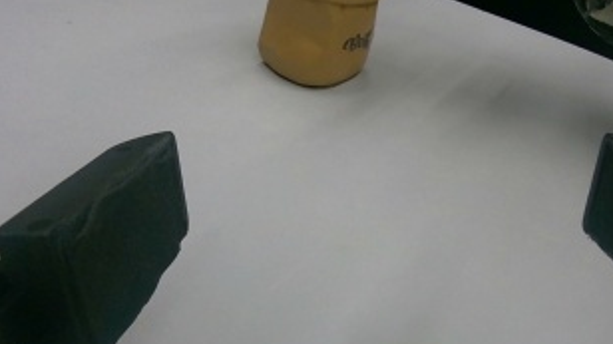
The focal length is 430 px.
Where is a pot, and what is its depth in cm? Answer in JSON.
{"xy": [319, 22], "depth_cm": 27.9}
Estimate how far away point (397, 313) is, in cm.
17.9
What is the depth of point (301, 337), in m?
0.162
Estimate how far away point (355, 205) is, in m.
0.224
